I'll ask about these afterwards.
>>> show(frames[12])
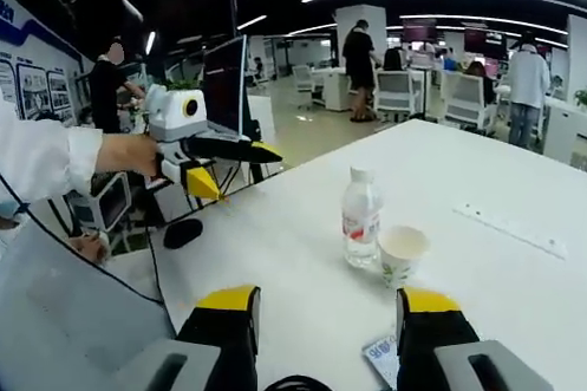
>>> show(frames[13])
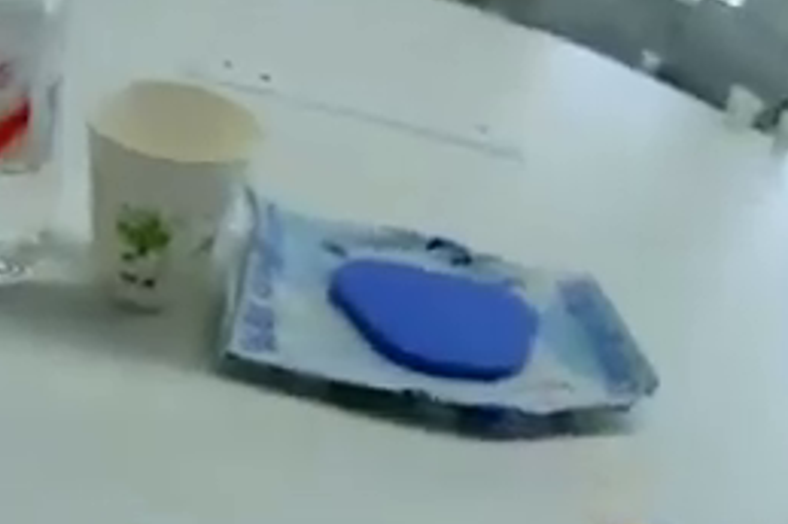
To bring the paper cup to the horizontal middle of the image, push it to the right.
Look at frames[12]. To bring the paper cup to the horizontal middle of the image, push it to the left.
